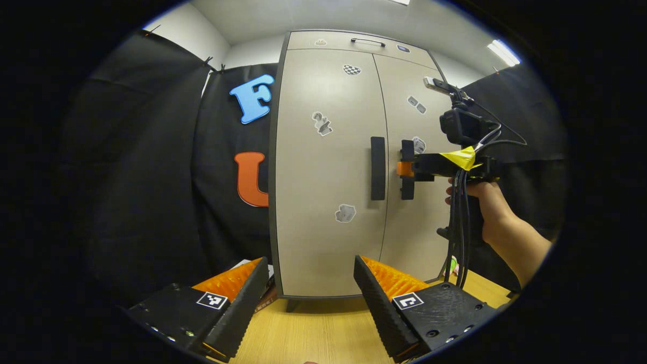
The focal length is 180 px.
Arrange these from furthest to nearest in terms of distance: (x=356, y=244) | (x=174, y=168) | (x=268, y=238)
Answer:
(x=268, y=238), (x=174, y=168), (x=356, y=244)

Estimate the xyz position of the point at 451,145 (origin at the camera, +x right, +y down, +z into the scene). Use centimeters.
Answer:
(35.0, -11.4, 36.6)

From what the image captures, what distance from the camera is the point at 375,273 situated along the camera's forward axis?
0.109 metres

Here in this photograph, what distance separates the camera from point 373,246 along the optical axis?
1.227 feet

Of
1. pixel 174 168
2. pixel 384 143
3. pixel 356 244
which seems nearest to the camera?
pixel 384 143

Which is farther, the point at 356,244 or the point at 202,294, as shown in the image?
the point at 356,244

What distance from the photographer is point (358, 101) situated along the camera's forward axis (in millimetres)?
355

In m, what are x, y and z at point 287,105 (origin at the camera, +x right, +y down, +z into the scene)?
(-0.080, -0.194, 0.346)

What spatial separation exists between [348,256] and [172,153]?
2.722ft

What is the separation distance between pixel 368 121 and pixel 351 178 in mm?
152

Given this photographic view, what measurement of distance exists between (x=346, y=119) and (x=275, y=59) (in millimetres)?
883

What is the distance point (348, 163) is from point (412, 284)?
0.996 ft

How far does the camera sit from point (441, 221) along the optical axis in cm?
38.2

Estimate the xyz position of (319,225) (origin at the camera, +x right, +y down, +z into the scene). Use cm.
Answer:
(-0.8, 10.8, 36.5)

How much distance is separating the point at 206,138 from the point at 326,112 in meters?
0.710

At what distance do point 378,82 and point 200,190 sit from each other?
89.2 cm

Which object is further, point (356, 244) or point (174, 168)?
point (174, 168)

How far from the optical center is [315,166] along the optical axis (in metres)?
0.358

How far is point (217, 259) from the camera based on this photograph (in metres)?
0.729

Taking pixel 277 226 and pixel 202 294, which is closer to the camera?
pixel 202 294

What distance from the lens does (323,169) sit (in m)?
0.359

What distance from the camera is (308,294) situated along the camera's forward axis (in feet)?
1.226

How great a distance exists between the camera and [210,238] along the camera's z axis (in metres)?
0.718
